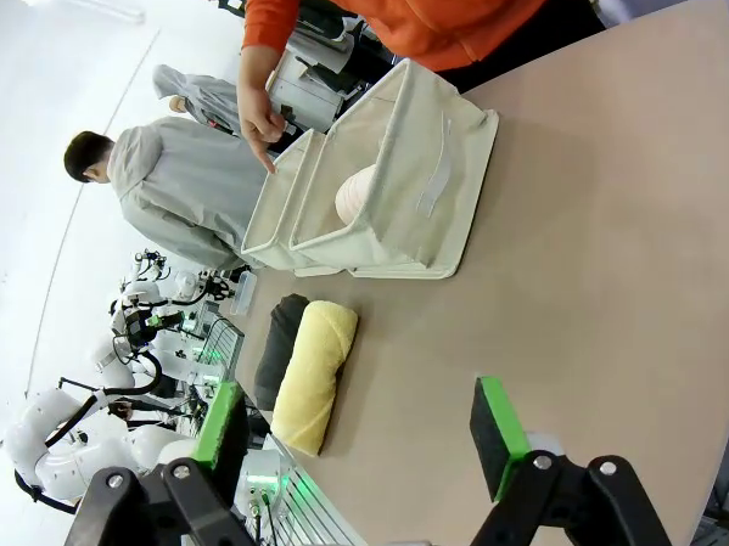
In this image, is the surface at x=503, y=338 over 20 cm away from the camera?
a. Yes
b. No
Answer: a. Yes
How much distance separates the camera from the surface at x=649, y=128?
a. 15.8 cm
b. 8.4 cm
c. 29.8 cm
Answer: c. 29.8 cm
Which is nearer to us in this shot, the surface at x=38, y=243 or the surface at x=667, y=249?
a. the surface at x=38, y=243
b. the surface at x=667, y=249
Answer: b. the surface at x=667, y=249
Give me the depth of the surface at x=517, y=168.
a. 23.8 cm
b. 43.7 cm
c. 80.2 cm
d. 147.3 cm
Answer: b. 43.7 cm
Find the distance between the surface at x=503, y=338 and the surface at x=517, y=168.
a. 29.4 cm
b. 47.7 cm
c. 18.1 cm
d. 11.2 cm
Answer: c. 18.1 cm
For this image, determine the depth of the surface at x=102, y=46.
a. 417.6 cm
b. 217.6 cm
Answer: a. 417.6 cm
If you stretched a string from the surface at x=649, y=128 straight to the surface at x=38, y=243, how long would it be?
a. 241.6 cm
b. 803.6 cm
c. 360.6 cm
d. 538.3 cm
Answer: d. 538.3 cm
